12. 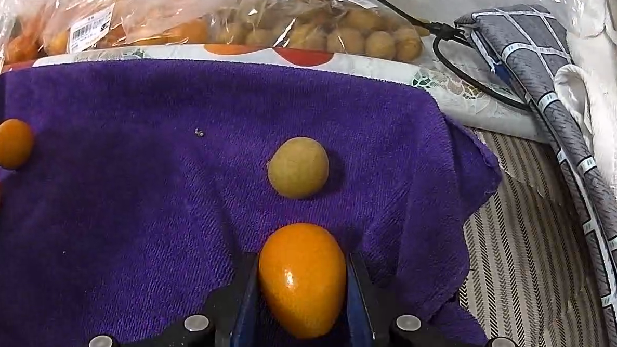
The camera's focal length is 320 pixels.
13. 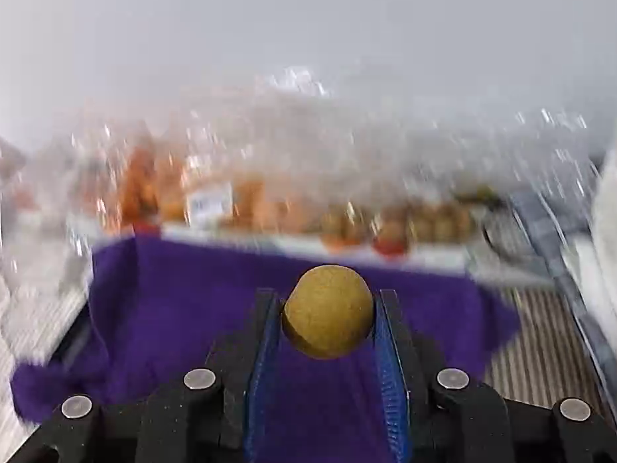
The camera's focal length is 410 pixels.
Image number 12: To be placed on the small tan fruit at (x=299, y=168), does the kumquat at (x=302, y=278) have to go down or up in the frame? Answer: up
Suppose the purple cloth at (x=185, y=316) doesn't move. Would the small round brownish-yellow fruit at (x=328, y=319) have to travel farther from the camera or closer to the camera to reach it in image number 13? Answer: farther
